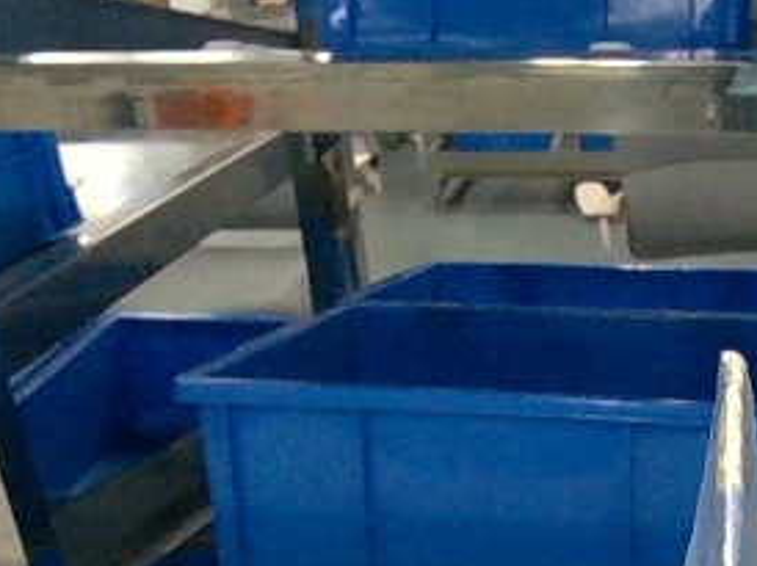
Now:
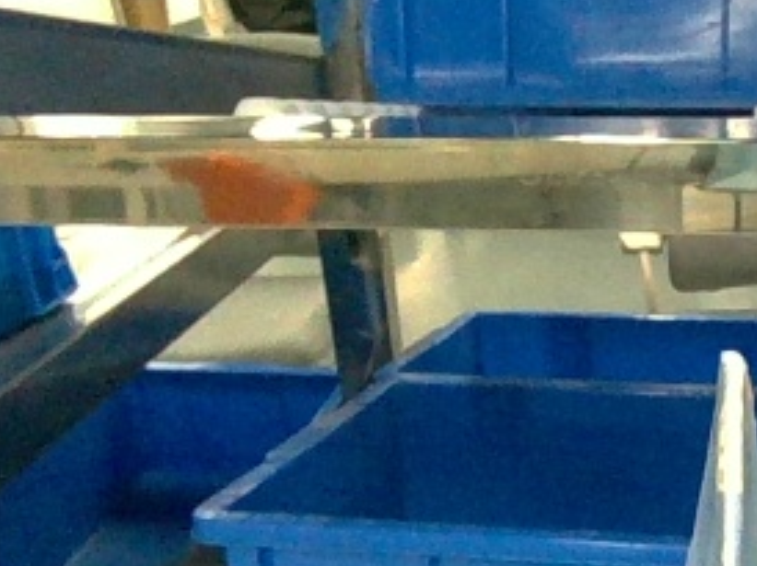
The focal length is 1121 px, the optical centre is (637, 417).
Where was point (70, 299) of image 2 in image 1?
[78, 229]
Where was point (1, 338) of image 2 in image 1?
[23, 255]
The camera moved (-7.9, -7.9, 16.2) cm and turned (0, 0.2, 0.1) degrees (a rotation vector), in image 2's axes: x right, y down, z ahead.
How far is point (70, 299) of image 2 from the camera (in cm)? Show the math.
Same point in image 1: (78, 229)
Lens distortion: small
Corrected for the turn = (78, 229) rotated by (0, -0.2, -0.1) degrees = (73, 230)
Parallax in y = 230 − 299 = -69 px
Pixels from centre = 230 − 417 = -187 px
Depth = (focal length × move down − pixels from centre × move ahead) ÷ parallax = (1121 × (-7.9) − (-187) × 16.2) ÷ (-69) = (-8855.9 − (-3029.4)) ÷ (-69) = -5826.5 ÷ (-69) = 84.4 cm
